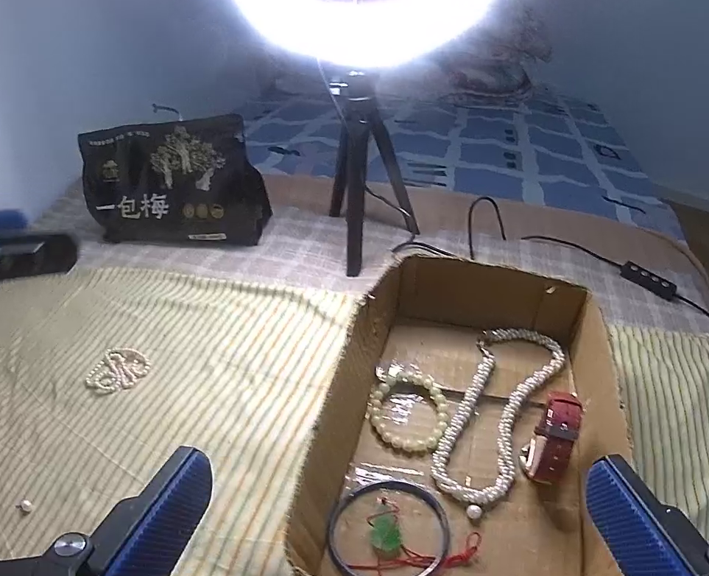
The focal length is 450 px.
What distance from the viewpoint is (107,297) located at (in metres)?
0.438

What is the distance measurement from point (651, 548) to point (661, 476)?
26.0cm

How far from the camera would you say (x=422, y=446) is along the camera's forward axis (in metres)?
0.287

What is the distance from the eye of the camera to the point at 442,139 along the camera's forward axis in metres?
0.876

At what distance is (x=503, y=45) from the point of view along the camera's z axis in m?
0.971

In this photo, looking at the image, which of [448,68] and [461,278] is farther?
[448,68]

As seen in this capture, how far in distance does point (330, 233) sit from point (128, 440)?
328 millimetres

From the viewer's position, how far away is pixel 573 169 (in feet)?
2.563

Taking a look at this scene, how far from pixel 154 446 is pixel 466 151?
74.7 centimetres

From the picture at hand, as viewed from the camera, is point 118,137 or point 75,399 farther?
point 118,137

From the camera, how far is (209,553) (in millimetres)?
234

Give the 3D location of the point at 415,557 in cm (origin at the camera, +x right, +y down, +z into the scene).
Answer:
(3.2, 15.3, 22.4)

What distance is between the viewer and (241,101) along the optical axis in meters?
1.159

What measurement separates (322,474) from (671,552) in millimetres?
202

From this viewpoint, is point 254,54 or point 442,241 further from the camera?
point 254,54

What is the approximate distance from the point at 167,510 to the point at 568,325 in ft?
1.151

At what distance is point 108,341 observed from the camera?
39.0cm

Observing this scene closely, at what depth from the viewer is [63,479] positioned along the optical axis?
268 millimetres

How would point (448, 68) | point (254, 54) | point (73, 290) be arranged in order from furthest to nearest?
1. point (254, 54)
2. point (448, 68)
3. point (73, 290)

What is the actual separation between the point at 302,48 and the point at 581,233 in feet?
1.342

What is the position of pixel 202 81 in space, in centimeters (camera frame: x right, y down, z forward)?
(-37.5, -50.3, 97.9)

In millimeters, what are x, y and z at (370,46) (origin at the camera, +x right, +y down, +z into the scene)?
(11, -226, 380)

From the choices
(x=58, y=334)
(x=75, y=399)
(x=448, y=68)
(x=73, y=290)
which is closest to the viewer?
(x=75, y=399)
